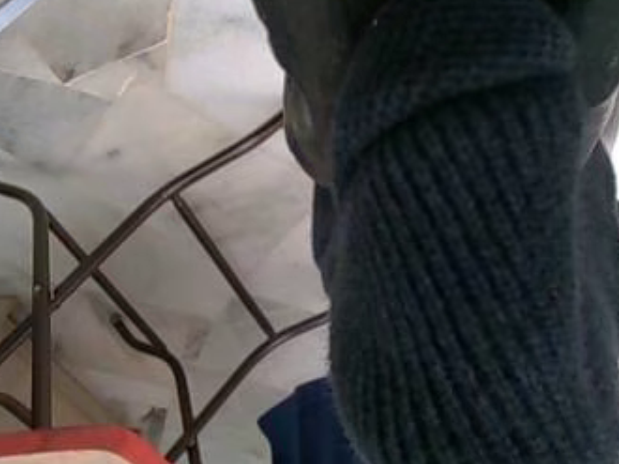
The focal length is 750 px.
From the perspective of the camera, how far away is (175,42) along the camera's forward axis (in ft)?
3.48

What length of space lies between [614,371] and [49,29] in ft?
3.68

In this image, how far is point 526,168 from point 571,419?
1.8 centimetres

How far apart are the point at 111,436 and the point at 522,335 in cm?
52.3

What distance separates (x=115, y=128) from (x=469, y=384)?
1187mm

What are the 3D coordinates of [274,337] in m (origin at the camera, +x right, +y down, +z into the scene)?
(-0.053, 0.174, 1.269)

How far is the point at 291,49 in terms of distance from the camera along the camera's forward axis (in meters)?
0.07

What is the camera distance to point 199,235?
1.15 m

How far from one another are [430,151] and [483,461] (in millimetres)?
22

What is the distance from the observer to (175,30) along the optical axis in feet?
3.43

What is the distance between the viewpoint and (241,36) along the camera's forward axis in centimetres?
103.6

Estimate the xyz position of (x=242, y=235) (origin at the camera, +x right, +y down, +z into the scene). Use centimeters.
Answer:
(-11.2, 0.6, 134.7)

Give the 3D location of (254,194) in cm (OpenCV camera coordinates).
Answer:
(-8.7, -6.3, 126.9)

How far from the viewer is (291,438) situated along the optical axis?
728 mm

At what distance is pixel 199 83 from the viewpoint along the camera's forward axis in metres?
1.10

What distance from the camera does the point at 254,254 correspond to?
1379 mm

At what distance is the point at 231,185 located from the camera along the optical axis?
1.26 meters
